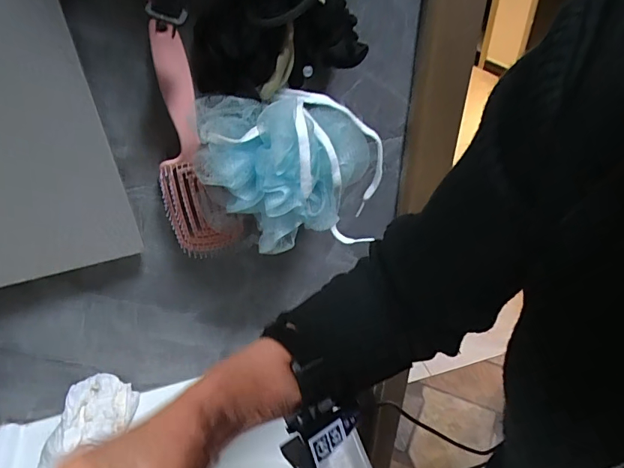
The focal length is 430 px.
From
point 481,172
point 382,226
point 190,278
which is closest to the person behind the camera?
point 481,172

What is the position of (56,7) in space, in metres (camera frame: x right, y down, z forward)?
(-0.184, -0.163, 0.293)

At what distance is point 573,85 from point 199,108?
253 mm

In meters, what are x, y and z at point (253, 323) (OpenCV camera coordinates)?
(-0.083, 0.128, 0.602)

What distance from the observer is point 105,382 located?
542 mm

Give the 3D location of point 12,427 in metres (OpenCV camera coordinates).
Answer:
(-0.414, 0.267, 0.557)

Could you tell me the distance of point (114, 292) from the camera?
48.8 cm

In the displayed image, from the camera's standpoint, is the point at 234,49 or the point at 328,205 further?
the point at 328,205

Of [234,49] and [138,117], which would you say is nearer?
[234,49]

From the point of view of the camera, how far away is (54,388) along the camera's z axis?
55.2 centimetres

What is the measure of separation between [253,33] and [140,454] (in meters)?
0.286

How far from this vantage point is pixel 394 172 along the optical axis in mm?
529

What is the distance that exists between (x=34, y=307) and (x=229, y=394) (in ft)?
1.073

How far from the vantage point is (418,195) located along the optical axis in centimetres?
55.1

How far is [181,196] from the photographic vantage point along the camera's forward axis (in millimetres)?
419

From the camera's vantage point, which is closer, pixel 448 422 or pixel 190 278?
pixel 190 278

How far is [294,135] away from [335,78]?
0.131 m

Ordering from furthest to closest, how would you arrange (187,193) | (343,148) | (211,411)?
(187,193)
(343,148)
(211,411)

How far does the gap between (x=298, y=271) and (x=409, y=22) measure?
315 millimetres

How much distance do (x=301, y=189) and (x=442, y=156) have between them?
0.841 feet

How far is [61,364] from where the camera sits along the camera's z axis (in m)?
0.531

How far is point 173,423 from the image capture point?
0.817 ft

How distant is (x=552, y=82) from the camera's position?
0.224 m
